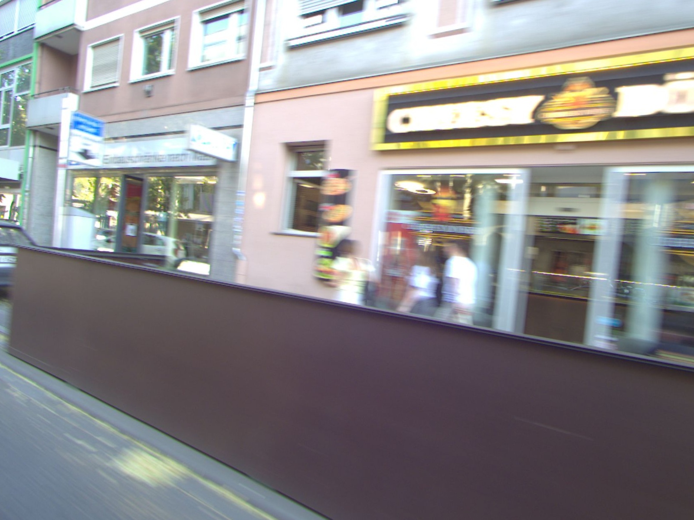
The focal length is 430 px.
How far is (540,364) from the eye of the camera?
19.2 feet

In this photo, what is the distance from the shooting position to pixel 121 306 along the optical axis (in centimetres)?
374

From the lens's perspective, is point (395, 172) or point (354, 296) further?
point (395, 172)

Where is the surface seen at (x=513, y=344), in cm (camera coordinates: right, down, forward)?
(260, 127, 653)

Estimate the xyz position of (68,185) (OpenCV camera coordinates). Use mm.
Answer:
(-8426, -2168, 13415)

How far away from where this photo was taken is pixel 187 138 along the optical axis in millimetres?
8497

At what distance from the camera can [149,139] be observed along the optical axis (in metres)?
11.3

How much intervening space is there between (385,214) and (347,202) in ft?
2.34

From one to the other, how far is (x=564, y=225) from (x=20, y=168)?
55.9ft

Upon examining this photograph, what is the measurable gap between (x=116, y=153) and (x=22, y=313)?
8.10 metres

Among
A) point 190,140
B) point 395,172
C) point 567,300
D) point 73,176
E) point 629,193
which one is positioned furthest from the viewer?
point 73,176

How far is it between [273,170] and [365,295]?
4.35m

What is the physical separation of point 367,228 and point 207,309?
4.59 metres

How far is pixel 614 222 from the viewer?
17.7 feet

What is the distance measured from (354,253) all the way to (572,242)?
7.15m

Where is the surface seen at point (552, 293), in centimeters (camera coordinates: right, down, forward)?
(394, 62, 804)

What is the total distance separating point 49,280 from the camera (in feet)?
15.0

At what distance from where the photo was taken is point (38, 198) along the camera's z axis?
15.0 m

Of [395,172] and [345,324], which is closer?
[345,324]

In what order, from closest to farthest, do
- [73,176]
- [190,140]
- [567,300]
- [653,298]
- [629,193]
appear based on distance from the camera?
[653,298] → [567,300] → [190,140] → [629,193] → [73,176]

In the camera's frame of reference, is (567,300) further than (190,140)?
No

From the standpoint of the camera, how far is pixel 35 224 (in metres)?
15.0

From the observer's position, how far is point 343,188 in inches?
303
